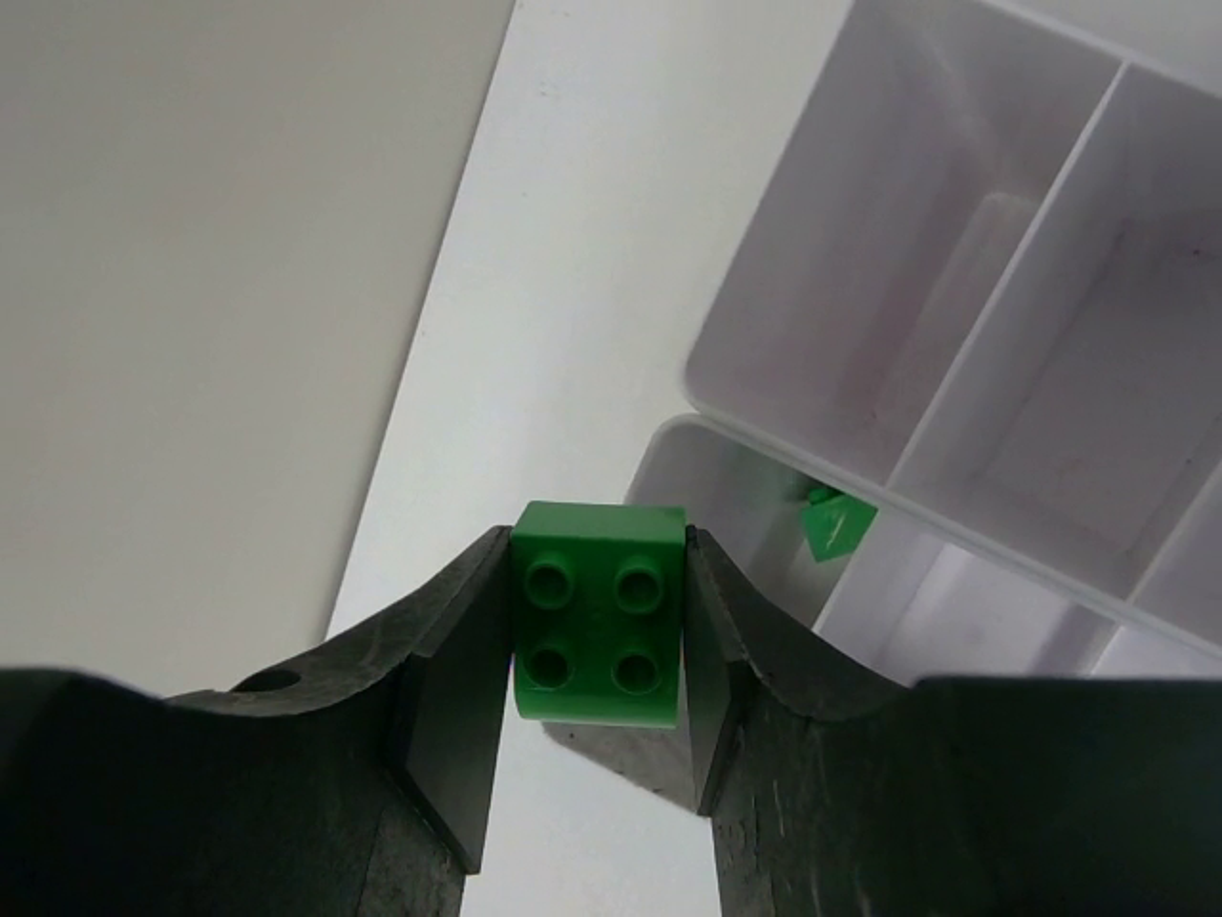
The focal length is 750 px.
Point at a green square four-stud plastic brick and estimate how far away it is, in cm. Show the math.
Position in the image: (596, 568)
Edge pixels: (590, 720), (599, 506)
Size in the image = √((599 - 590)² + (720 - 506)²) = 214 px
True size ≈ 3.9 cm
Distance from the camera = focal length × true size / size in the image = 750 × 3.9 / 214 = 13.7 cm
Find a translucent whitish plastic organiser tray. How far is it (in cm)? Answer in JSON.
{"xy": [875, 304], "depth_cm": 23.3}
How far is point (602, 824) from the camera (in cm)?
35.0
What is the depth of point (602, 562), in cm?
13.1
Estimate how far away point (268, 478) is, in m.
0.394
